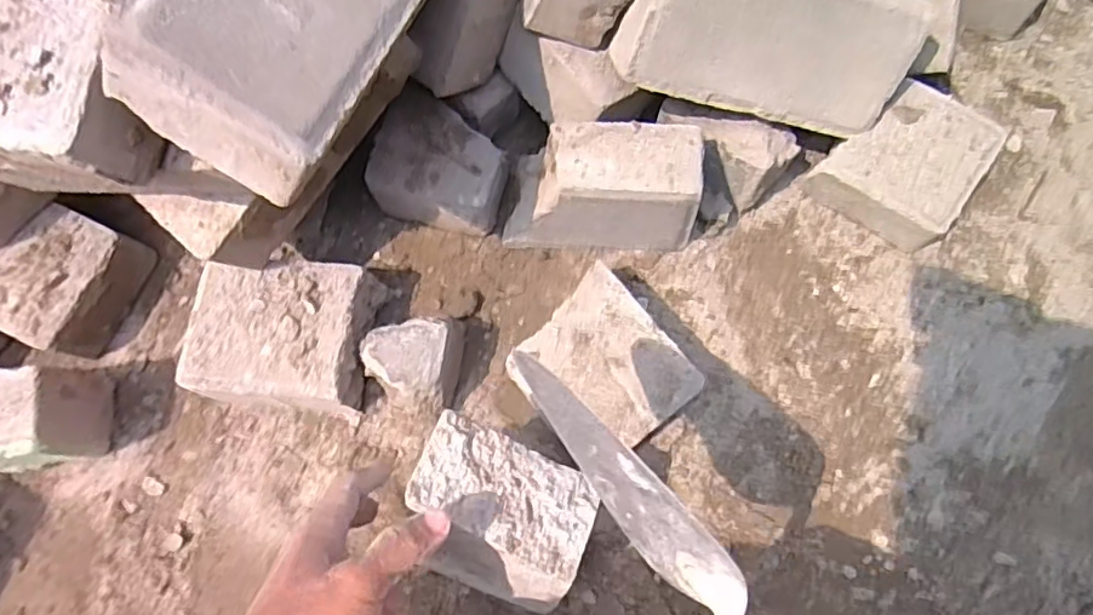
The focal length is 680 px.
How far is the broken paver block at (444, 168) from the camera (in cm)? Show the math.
Endpoints: (373, 141), (508, 176)
Physical size: about 11.8 cm
Size in the image = sqrt((508 - 373)^2 + (176 - 141)^2) = 139 px
Depth = focal length * physical size / size in the image = 680 * 11.8 / 139 = 57.7 cm
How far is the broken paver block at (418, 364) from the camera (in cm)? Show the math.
Endpoints: (358, 353), (463, 352)
Physical size: about 8.2 cm
Size in the image = sqrt((463 - 358)^2 + (353 - 352)^2) = 105 px
Depth = focal length * physical size / size in the image = 680 * 8.2 / 105 = 53.1 cm
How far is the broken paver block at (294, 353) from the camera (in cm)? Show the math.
Endpoints: (181, 348), (365, 381)
Physical size: about 14.8 cm
Size in the image = sqrt((365 - 181)^2 + (381 - 348)^2) = 187 px
Depth = focal length * physical size / size in the image = 680 * 14.8 / 187 = 53.8 cm
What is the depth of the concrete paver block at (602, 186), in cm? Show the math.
Endpoints: (518, 181), (703, 185)
Physical size: about 14.8 cm
Size in the image = sqrt((703 - 518)^2 + (185 - 181)^2) = 185 px
Depth = focal length * physical size / size in the image = 680 * 14.8 / 185 = 54.4 cm
